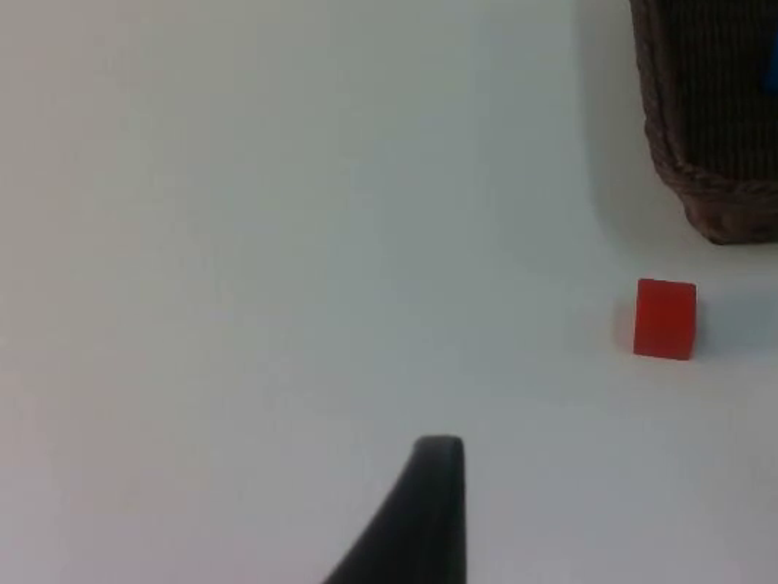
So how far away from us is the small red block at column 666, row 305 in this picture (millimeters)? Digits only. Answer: 447
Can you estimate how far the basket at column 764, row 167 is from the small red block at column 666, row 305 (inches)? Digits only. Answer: 5.3
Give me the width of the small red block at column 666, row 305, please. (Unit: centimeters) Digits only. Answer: 2.8
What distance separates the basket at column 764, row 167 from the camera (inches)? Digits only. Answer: 20.8
